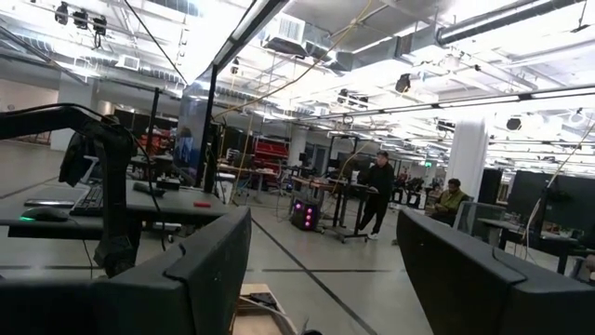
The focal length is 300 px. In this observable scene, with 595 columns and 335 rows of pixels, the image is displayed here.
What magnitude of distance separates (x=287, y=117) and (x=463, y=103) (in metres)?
2.97

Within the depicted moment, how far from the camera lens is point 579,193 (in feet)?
8.47

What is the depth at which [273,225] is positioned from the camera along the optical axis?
525.1 cm

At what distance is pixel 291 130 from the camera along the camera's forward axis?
5.85 m

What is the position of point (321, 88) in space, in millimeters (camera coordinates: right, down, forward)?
(428, -1482, 5611)

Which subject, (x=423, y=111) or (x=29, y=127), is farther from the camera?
(x=423, y=111)

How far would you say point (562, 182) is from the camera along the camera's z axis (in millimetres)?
2671

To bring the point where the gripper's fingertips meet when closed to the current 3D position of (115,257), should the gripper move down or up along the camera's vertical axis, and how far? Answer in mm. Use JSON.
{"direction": "down", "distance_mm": 168}

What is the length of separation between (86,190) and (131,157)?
1145 mm

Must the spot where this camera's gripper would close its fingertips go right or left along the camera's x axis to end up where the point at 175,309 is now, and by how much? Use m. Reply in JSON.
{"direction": "left", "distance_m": 0.033}

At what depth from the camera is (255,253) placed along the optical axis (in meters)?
3.81

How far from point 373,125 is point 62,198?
5261 millimetres

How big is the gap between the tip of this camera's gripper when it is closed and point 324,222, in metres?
5.80

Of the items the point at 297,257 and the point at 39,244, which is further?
the point at 297,257

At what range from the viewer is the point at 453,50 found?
3.71m

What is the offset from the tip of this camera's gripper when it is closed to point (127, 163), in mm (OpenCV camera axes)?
(-361, -30, 510)

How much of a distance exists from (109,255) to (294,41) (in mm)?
3565

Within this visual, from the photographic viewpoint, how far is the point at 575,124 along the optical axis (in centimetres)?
447.8

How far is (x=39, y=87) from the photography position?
184.13 inches

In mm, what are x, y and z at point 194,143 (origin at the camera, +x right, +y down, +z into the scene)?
(-396, -96, 1157)

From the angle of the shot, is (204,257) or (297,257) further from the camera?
(297,257)

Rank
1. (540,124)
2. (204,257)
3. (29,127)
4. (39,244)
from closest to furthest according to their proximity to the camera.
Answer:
1. (204,257)
2. (29,127)
3. (39,244)
4. (540,124)

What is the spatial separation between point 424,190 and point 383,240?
119.9cm

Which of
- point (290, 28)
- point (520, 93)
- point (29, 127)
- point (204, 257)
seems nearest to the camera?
point (204, 257)

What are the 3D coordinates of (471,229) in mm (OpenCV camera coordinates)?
(1847, 643, 3197)

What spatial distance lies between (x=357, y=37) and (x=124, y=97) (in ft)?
12.44

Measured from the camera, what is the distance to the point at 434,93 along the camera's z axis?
5262mm
